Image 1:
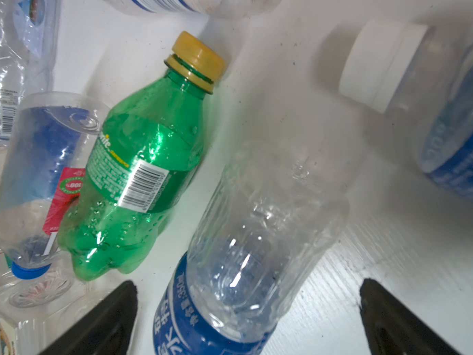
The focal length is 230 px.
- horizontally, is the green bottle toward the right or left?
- Left
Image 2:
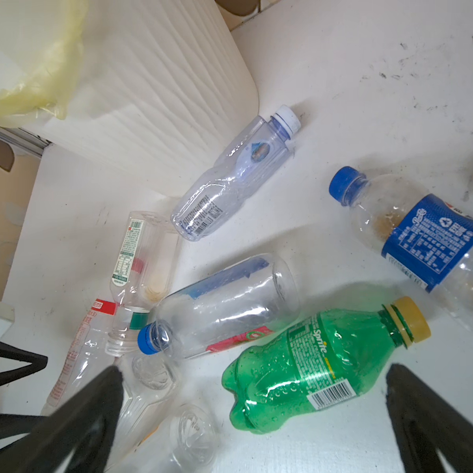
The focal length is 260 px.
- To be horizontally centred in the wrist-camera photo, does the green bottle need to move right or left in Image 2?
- Left
